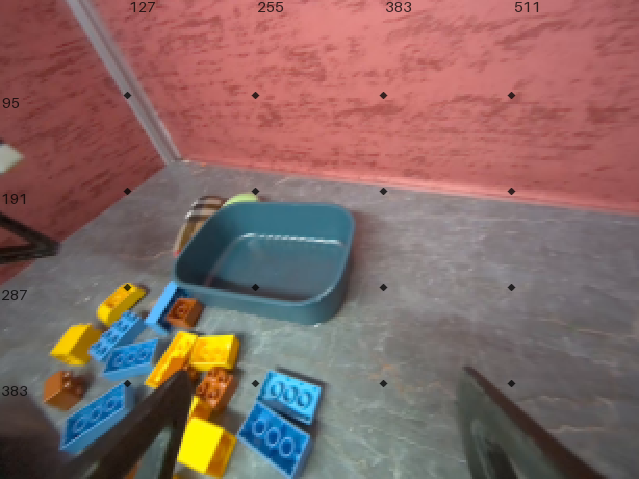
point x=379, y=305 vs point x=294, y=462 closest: point x=294, y=462
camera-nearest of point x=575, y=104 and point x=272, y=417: point x=272, y=417
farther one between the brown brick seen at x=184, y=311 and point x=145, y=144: point x=145, y=144
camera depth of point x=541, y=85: 330 mm
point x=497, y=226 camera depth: 385 mm
